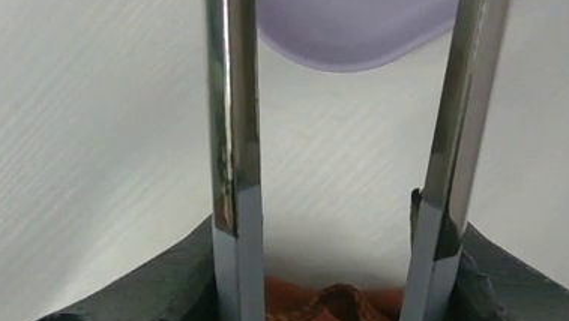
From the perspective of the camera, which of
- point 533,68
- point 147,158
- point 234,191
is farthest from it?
point 147,158

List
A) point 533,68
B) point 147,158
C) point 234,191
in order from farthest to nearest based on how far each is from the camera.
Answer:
point 147,158, point 533,68, point 234,191

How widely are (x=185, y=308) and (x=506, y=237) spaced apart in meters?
0.195

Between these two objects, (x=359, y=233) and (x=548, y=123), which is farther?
(x=359, y=233)

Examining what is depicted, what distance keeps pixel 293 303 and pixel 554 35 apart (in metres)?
0.142

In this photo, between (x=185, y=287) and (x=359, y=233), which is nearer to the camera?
(x=185, y=287)

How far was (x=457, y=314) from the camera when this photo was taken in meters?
0.086

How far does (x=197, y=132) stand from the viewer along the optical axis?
0.805 feet

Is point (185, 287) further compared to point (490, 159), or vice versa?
point (490, 159)

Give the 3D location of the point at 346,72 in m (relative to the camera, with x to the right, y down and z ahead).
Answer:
(0.021, -0.029, 0.210)

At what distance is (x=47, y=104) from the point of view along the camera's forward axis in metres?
0.249

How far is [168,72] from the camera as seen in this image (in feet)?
0.772

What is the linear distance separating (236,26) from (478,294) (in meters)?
0.046

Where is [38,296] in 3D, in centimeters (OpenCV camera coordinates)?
(-10.6, 5.9, 29.6)

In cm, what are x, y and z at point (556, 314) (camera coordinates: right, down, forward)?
(3.3, 1.8, 7.6)

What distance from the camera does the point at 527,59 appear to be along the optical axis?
213mm

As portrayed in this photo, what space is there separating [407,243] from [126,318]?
7.48 inches

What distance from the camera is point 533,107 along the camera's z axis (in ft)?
0.724

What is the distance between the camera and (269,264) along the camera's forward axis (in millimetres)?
269

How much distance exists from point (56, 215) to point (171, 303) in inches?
8.08

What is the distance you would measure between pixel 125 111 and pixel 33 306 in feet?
0.363

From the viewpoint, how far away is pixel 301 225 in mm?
258

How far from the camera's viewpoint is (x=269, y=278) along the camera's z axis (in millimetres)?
269
